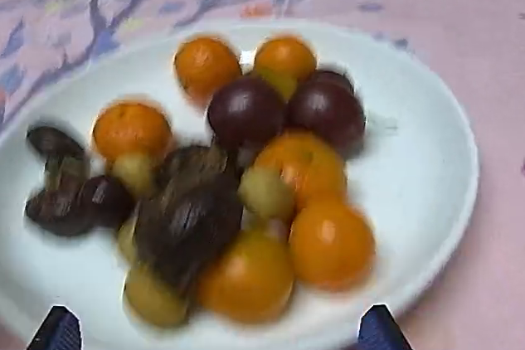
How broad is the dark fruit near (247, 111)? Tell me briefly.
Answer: The physical width of the dark fruit near (247, 111) comes out to 36mm.
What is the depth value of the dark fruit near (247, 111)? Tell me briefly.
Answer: The distance between the lens and the dark fruit near (247, 111) is 235mm.
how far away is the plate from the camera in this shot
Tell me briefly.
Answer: The camera is separated from the plate by 237mm.
